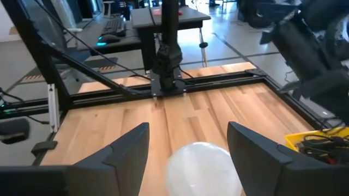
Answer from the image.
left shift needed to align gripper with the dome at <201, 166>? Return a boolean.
False
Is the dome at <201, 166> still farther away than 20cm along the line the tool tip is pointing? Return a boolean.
False
